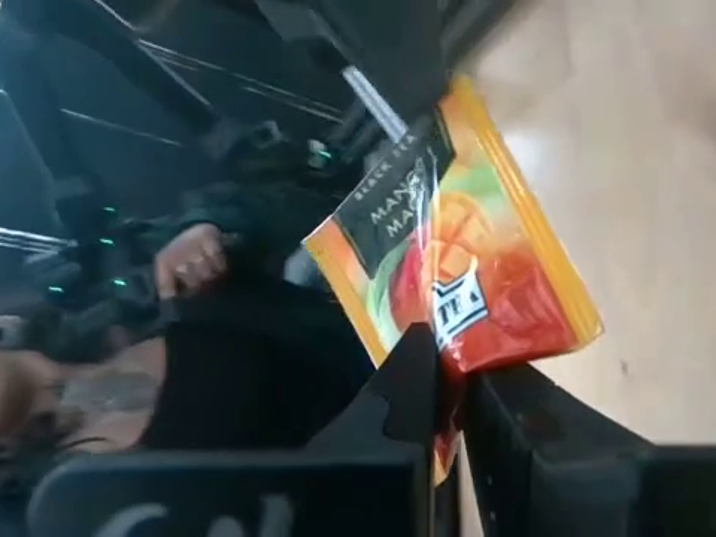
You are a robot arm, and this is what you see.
The range from the camera to the spot at [512, 416] is 6 centimeters.
Relative to the camera, the spot at [427, 76] sits at a depth of 12 centimeters.
Taking depth into account, the spot at [457, 218] and the spot at [352, 42] are 6 centimeters apart.
